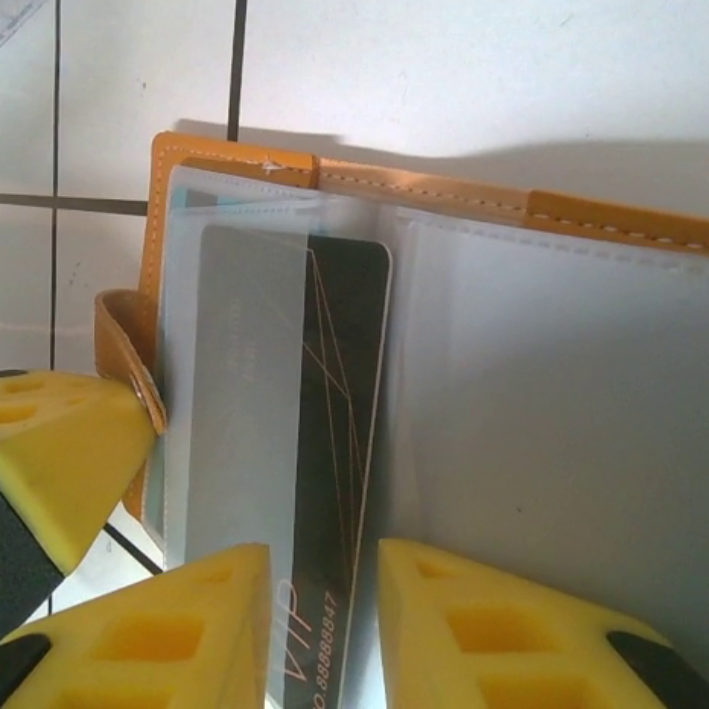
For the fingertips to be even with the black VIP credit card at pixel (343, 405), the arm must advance 0.016 m.
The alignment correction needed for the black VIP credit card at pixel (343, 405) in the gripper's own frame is 0.003 m right and 0.020 m up.
